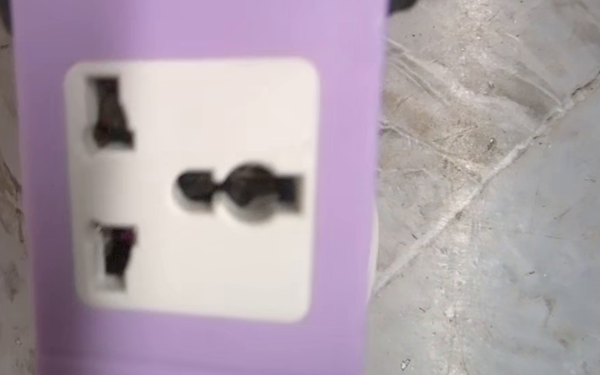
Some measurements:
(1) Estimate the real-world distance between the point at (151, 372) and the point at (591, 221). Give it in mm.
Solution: I'd say 246 millimeters.
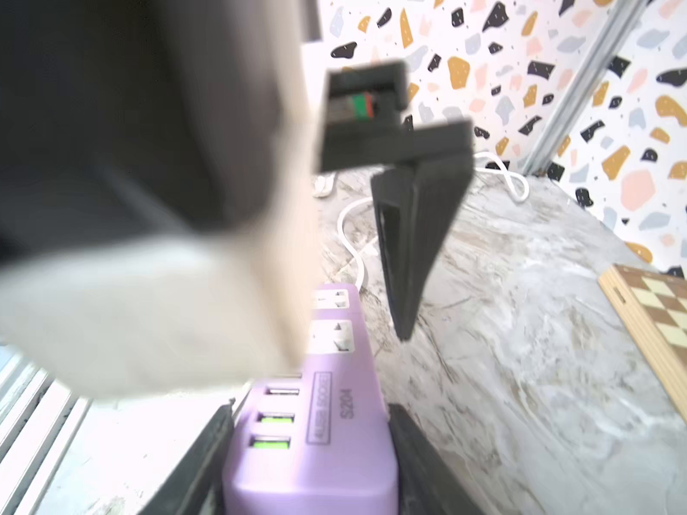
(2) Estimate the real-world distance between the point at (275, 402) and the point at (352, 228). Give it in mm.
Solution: I'd say 373 millimeters.
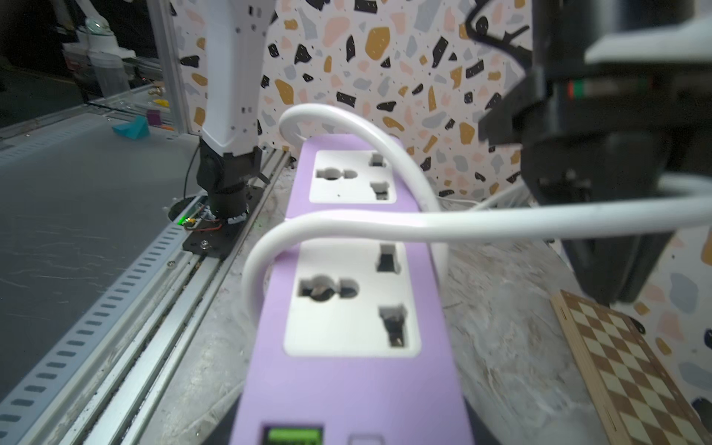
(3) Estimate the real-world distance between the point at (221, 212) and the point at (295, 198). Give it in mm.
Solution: I'd say 406 millimeters.
